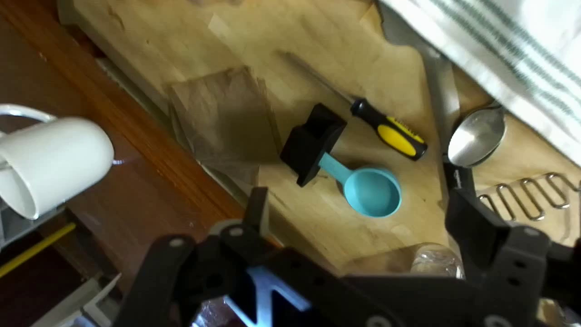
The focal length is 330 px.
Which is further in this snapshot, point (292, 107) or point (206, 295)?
point (292, 107)

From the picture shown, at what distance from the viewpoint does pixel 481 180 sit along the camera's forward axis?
366mm

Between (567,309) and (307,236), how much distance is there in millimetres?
445

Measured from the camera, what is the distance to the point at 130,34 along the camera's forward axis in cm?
51.3

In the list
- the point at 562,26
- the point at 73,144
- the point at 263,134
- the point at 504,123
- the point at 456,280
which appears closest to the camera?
the point at 456,280

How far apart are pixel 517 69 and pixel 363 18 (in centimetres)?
14.9

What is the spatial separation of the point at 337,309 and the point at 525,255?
0.201 feet

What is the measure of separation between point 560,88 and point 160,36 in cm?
48.3

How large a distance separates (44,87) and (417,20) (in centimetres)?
42.6

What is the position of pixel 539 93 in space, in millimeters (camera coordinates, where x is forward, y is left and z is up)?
(292, -217, 62)

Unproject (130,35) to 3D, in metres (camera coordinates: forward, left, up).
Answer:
(0.514, 0.251, 0.200)

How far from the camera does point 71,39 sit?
39.3 centimetres

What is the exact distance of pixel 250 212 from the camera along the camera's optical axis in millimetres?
131

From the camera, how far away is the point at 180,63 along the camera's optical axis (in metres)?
0.493

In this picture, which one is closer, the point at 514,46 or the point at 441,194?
the point at 514,46

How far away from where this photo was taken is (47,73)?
0.384 metres

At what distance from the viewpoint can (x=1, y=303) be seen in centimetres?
222.5

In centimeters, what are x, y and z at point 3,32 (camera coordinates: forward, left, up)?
(38.7, 33.5, 15.4)

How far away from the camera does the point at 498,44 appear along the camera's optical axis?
0.288 metres

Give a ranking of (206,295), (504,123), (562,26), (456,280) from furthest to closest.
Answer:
(504,123) > (562,26) > (206,295) > (456,280)

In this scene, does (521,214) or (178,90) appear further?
(178,90)

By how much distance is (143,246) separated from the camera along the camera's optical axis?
48.3 cm

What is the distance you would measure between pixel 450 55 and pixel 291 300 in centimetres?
30.5
